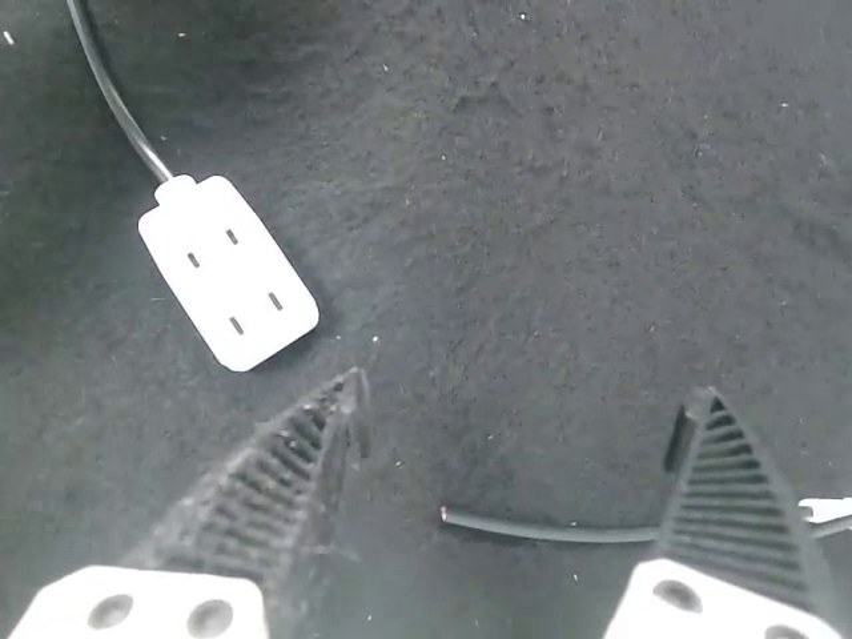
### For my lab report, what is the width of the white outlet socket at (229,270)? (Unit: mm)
31 mm

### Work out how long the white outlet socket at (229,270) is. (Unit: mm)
58 mm

